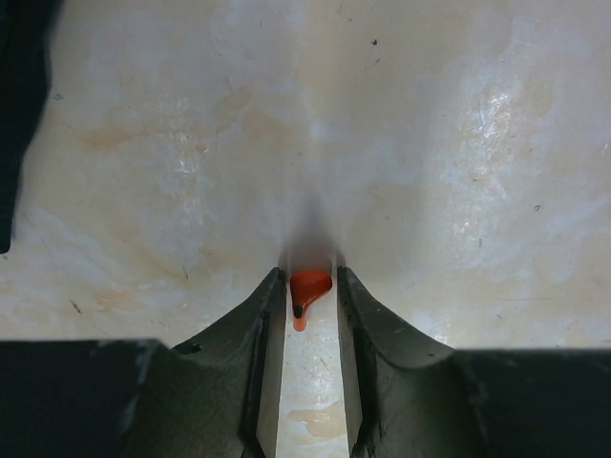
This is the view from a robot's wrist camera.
From the camera, how far is the surface at (541, 172)? Use millimeters. No need to be exact. Reply in plain English.
The z-distance from the camera to the surface at (541, 172) is 127mm.
Who is nearer to the camera, the surface at (437, 94) or the surface at (381, 291)? Reply in plain English.
Of the surface at (437, 94) and the surface at (381, 291), the shallower in depth is the surface at (437, 94).
For this image, is the surface at (544, 80) less than 200mm away from the camera?
Yes.
What's the spatial distance between the surface at (437, 94) and the surface at (544, 80)? Use millimeters. No need to be exact. Reply in plain English.
The surface at (544, 80) lies at a distance from the surface at (437, 94) of about 32mm.
What's the z-distance of the surface at (587, 134) from the camera? Use millimeters. No need to be exact. Reply in plain English.
The depth of the surface at (587, 134) is 120mm.
distance camera the surface at (159, 198)
Use millimeters. No need to be exact. Reply in plain English.
The scene depth at the surface at (159, 198) is 139mm.
So how far away from us is the surface at (241, 136) in this picture? Use millimeters. No need to be exact. Reply in plain English.
The z-distance from the camera to the surface at (241, 136) is 126mm.
